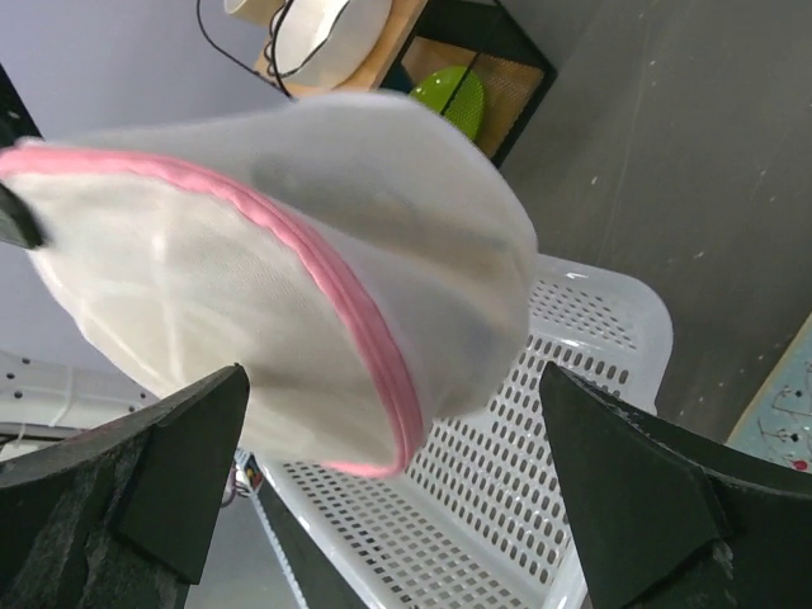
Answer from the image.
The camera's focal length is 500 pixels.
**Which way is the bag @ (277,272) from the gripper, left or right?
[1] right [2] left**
[2]

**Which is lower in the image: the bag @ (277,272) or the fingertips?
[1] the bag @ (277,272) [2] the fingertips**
[2]

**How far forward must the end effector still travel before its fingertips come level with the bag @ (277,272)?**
13 mm.

